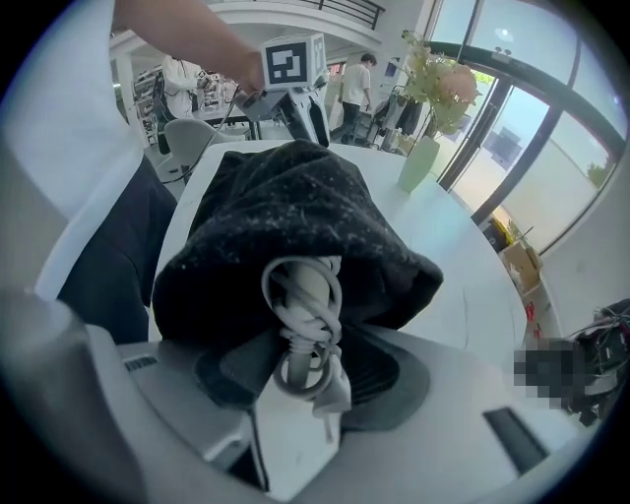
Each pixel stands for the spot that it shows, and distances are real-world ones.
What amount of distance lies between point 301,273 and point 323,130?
282mm

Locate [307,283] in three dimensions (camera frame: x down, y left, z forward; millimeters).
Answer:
(21, 3, 83)

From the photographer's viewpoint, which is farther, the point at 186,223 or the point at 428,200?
the point at 428,200

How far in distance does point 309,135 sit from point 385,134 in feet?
11.685

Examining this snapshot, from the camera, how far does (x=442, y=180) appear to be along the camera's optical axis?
198.9 centimetres

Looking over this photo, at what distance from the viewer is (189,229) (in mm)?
153

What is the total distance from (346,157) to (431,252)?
0.304 meters

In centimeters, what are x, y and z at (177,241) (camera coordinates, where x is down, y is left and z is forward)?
(-0.6, 16.0, 14.2)

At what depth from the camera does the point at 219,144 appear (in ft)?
0.989

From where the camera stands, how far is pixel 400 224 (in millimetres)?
222

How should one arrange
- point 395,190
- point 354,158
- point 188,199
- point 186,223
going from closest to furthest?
1. point 186,223
2. point 188,199
3. point 395,190
4. point 354,158

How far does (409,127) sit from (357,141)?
1.134 m

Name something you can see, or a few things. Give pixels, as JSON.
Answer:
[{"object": "cord-wound white hair dryer", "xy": [300, 310]}]

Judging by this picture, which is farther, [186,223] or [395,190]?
[395,190]

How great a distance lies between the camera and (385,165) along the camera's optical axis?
1.225 feet

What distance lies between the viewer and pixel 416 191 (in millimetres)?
318

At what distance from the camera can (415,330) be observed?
12.8 centimetres

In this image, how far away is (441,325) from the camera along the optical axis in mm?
133
